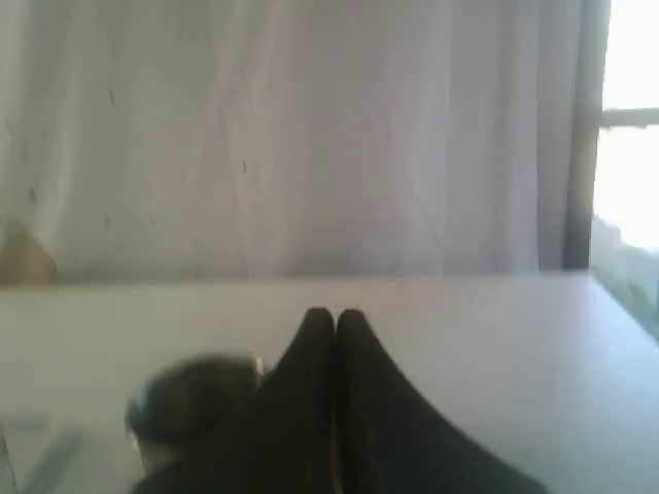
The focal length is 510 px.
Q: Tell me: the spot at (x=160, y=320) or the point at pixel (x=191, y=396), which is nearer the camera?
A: The point at pixel (x=191, y=396).
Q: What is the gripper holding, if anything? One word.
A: Nothing
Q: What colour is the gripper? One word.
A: Black
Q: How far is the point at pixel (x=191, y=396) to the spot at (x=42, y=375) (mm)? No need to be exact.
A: 288 mm.
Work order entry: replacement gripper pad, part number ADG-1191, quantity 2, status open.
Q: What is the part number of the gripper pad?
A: The part number is ADG-1191.
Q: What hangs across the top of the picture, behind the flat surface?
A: It looks like a pale, sheer curtain.
